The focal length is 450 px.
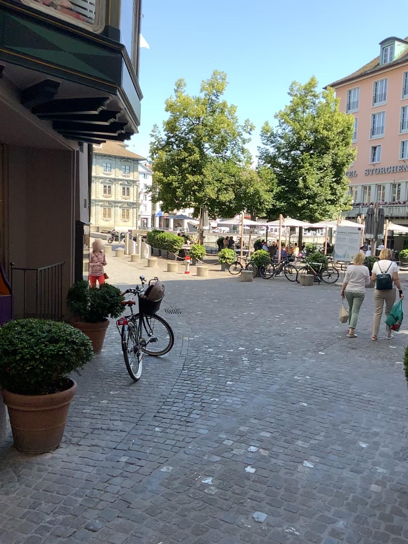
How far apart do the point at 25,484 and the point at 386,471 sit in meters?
2.59

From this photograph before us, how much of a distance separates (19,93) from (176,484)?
12.0 feet

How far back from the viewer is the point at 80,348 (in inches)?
142

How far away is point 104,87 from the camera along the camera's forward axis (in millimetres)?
4320

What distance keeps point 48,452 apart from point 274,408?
2.21 meters

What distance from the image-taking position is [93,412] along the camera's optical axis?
434cm

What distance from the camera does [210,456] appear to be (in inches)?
139

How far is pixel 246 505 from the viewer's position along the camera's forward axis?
2.88 m

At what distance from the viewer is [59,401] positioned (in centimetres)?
345

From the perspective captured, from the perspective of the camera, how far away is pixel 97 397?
4754 millimetres

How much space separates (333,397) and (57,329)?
121 inches

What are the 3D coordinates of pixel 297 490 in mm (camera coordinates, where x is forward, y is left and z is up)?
(3076, -629, -1497)

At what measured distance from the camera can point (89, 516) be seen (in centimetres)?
271

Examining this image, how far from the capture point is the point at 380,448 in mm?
3773

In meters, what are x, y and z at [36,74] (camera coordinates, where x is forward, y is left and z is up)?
(3.88, 1.44, 1.68)

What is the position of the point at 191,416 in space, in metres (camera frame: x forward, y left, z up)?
(4.34, 0.13, -1.40)
